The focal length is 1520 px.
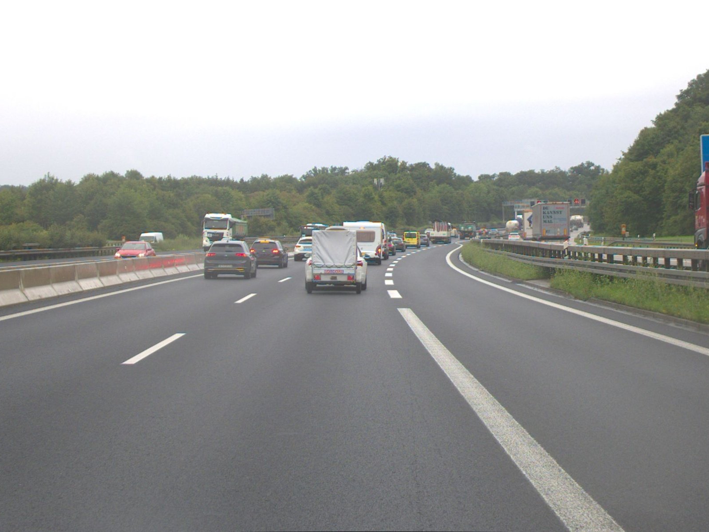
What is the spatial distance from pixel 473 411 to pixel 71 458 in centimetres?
448

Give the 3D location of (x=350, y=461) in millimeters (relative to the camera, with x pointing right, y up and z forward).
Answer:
(-30, -1341, 10482)

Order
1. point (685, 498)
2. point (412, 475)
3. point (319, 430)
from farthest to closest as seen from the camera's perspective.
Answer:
1. point (319, 430)
2. point (412, 475)
3. point (685, 498)

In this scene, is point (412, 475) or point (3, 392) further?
point (3, 392)

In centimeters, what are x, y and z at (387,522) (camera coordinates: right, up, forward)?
(18, -136, 811)

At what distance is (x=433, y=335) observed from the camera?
24154 millimetres

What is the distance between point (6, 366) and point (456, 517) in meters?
10.8

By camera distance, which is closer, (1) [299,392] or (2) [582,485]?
(2) [582,485]

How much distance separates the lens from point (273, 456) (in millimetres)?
10669

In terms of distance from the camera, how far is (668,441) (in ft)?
37.8

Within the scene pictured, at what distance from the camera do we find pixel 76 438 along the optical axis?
11.8 metres

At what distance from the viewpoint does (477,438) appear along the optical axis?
1148 cm

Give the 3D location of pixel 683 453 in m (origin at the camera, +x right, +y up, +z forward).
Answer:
(2.37, -1.34, 10.97)

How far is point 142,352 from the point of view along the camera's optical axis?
20215mm

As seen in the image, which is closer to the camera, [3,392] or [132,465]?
[132,465]

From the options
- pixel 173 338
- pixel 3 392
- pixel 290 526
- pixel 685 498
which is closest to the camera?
pixel 290 526

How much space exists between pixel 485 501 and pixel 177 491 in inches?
73.8

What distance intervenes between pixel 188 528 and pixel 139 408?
19.4 ft

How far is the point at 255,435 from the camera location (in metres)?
11.8

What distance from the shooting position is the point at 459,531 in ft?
26.3

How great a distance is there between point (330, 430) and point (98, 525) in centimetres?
425

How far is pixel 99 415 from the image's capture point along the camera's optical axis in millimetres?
13256

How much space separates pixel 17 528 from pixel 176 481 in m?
1.55
